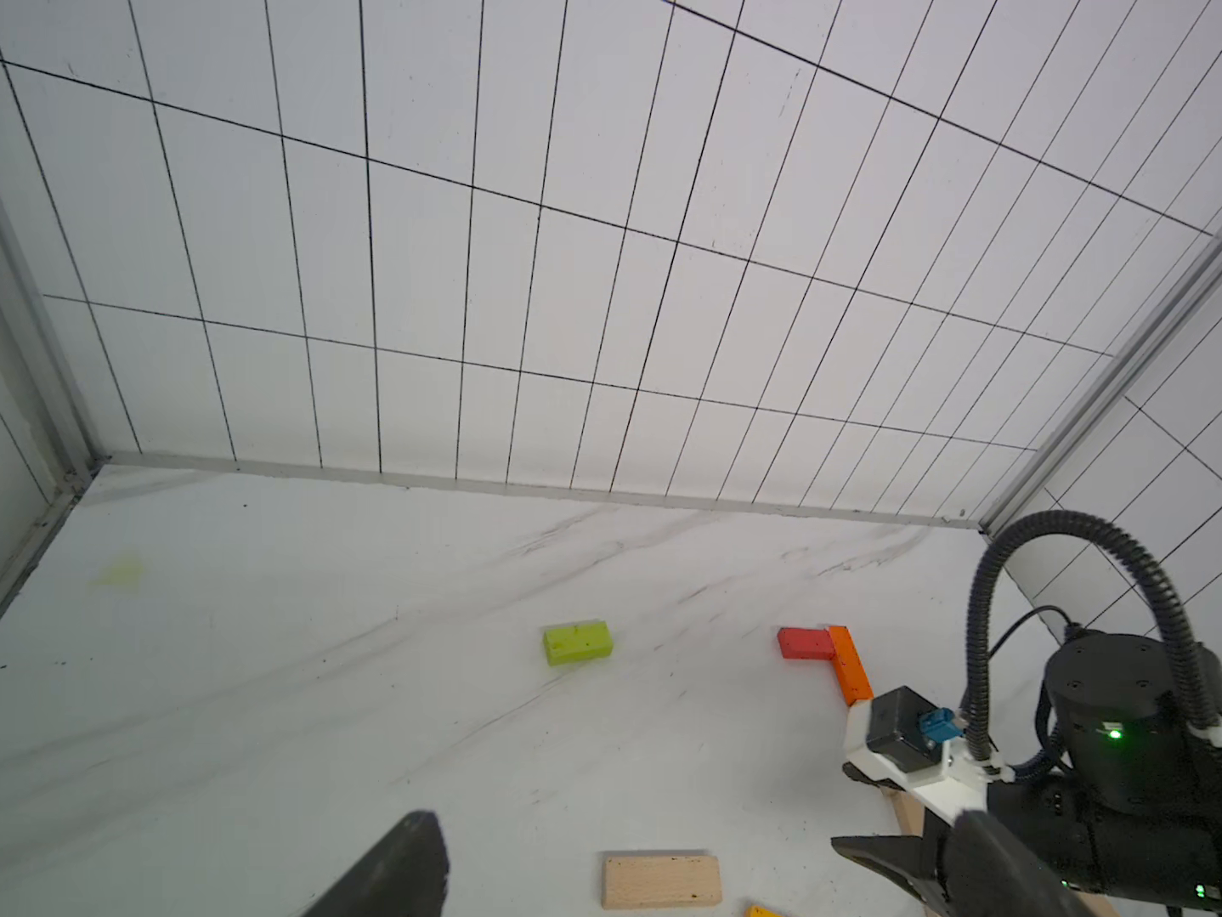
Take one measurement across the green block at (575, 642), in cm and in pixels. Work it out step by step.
Physical span ≈ 6.1 cm
Opposite edges: (545, 648), (610, 636)
Apparent span = √((610 - 545)² + (648 - 636)²) = 66 px
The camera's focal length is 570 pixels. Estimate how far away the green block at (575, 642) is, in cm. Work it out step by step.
Depth = focal length · physical span / apparent span = 570 · 6.1 / 66 = 52.7 cm
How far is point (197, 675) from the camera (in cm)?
43.1
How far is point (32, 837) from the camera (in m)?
0.345
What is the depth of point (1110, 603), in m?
0.811
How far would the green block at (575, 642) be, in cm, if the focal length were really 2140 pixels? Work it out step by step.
Depth = focal length · physical span / apparent span = 2140 · 6.1 / 66 = 197.8 cm
